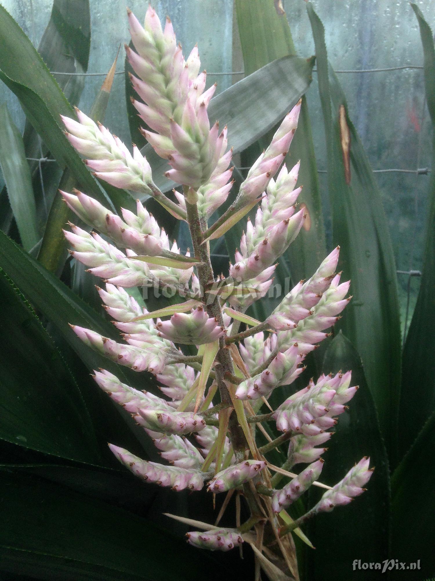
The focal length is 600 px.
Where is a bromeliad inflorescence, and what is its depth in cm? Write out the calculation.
Pixel: (212, 304)
Opposite edges: (131, 15), (281, 548)
Size in the image = sqrt((281 - 131)**2 + (548 - 15)**2) = 554 px
Actual size ~ 42.4 cm
Distance = focal length * actual size / size in the image = 600 * 42.4 / 554 = 45.9 cm
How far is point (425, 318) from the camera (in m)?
0.73
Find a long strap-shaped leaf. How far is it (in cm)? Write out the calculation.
Pixel: (362, 246)
Opposite edges: (310, 5), (393, 448)
Size in the image = sqrt((393 - 310)**2 + (448 - 5)**2) = 451 px
Actual size ~ 54.3 cm
Distance = focal length * actual size / size in the image = 600 * 54.3 / 451 = 72.2 cm
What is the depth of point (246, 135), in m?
0.71
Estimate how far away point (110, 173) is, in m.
0.43
